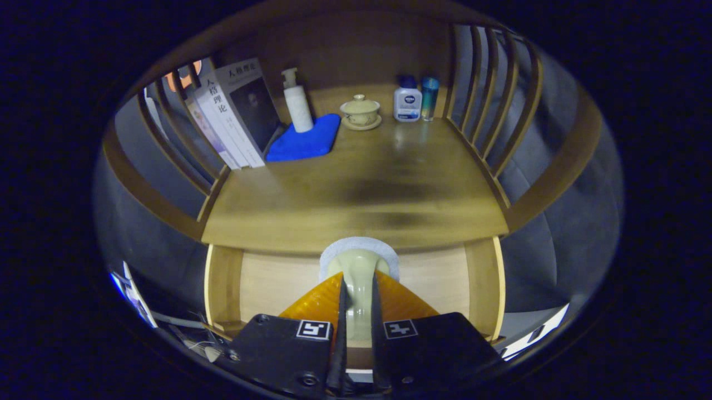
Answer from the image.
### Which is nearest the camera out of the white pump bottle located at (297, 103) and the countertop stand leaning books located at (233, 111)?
the countertop stand leaning books

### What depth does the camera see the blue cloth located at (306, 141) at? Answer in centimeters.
approx. 33.0 centimeters

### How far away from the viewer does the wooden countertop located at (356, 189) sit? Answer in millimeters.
approx. 266 millimeters

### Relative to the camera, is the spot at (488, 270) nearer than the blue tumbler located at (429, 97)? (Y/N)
Y

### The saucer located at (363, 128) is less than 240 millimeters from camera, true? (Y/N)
N

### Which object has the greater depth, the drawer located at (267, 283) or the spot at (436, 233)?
the drawer located at (267, 283)

